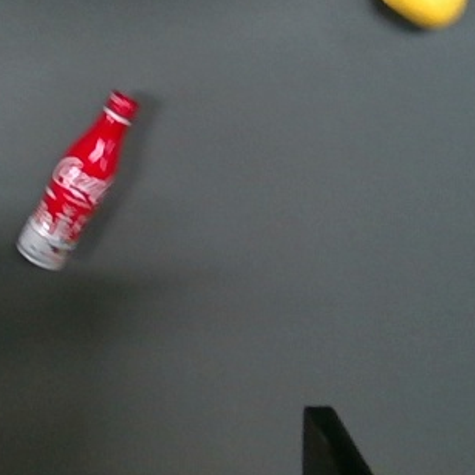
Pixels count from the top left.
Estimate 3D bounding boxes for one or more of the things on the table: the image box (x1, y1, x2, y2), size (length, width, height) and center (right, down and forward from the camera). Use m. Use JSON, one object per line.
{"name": "red coca-cola bottle", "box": [17, 91, 139, 270], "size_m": [0.184, 0.051, 0.039], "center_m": [-0.148, -0.052, 0.554]}

